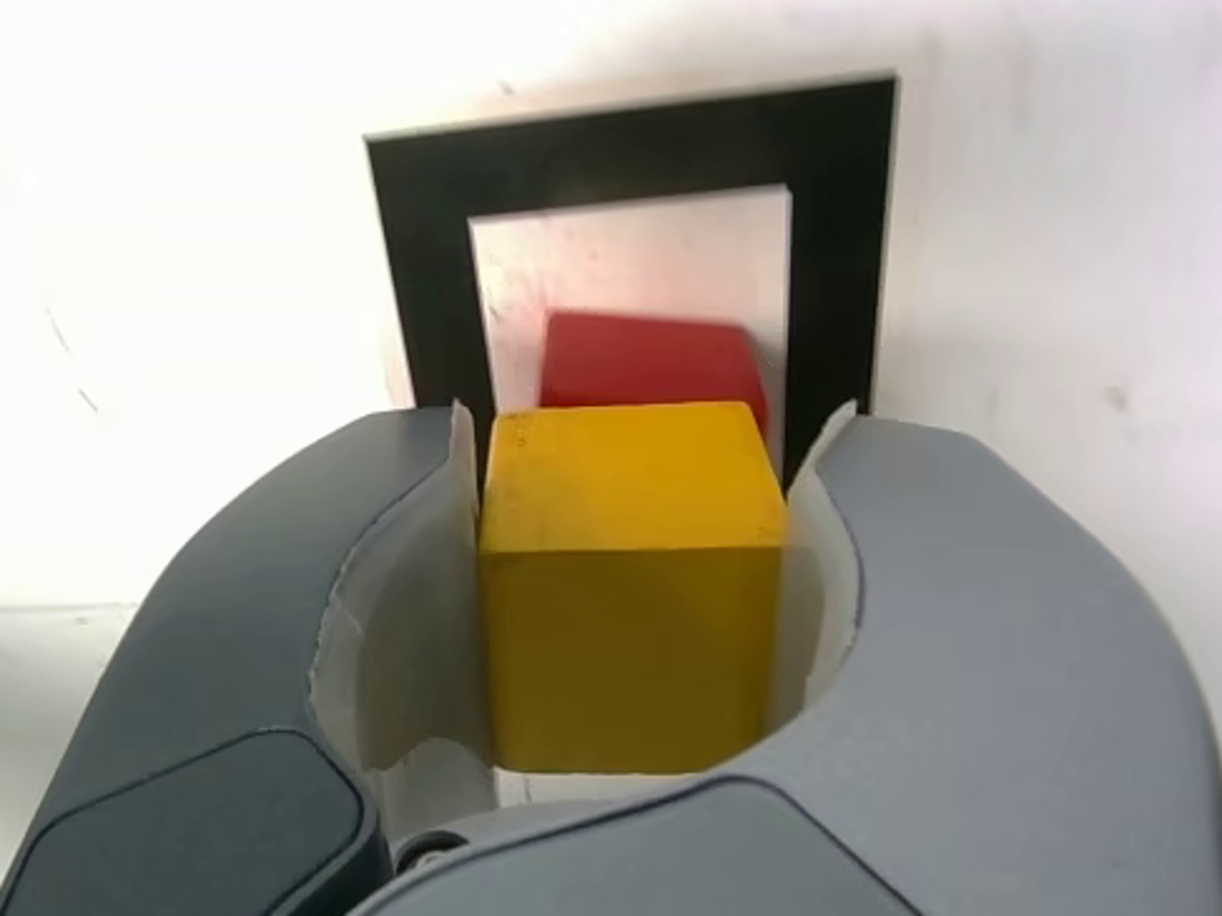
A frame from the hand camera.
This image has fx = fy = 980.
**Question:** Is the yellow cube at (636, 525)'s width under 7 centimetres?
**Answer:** yes

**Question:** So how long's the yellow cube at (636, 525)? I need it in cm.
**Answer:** roughly 5.0 centimetres

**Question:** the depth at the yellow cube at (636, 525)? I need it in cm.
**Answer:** roughly 11.8 centimetres

